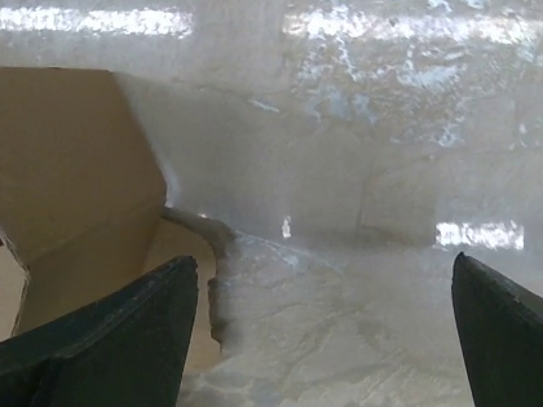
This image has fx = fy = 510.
> Which is the more distant of the point at x=502, y=93 and the point at x=225, y=260?
That's the point at x=225, y=260.
> At what distance from the camera does the point at x=515, y=56 appear? [cm]
It's 18.6 cm away.
> The point at x=179, y=12 is how far from the camera? [cm]
About 20.2 cm.
> I'd like the distance from the camera to the point at x=467, y=171. [cm]
Estimated at 19.8 cm.
> is the point at x=422, y=67 closer than 8 cm to the camera
No.
> What distance separates the point at x=158, y=175 from the camera? [cm]
Maybe 21.3 cm.
> Quick check: how far is the point at x=422, y=67 from the point at x=467, y=171? [cm]
4.5 cm
